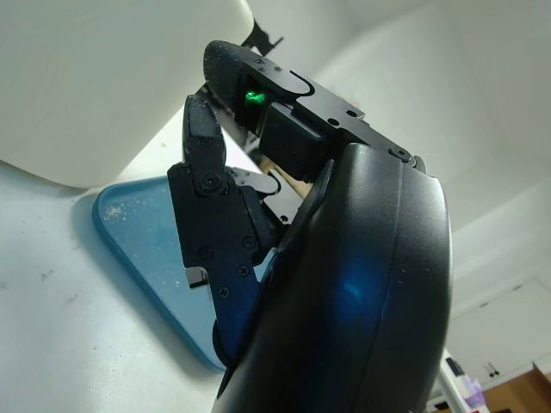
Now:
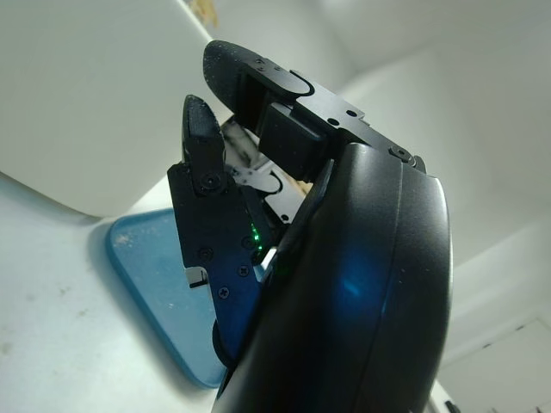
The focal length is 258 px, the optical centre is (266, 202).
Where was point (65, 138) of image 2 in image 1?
[51, 144]
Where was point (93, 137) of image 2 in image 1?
[82, 140]
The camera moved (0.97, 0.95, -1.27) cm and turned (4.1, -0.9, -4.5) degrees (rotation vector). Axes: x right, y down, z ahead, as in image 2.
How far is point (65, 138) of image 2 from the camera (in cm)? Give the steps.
In image 1: (51, 144)
Lens distortion: small
Without the rotation = (51, 144) rotated by (-4.1, 0.9, 4.5) degrees = (65, 148)
Disparity in y = 148 − 138 = 10 px
Pixels from centre = 148 − 202 = -54 px
Depth = (focal length × move down − pixels from centre × move ahead) / disparity = (258 × 0.95 − (-54) × (-1.27)) / 10 = (245.1 − 68.58) / 10 = 176.52 / 10 = 17.7 cm
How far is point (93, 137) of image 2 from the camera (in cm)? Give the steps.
In image 1: (82, 140)
Lens distortion: small
Without the rotation = (82, 140) rotated by (-4.1, 0.9, 4.5) degrees = (95, 146)
Disparity in y = 146 − 137 = 9 px, too small to triangulate
Depth ≈ 18.3 cm
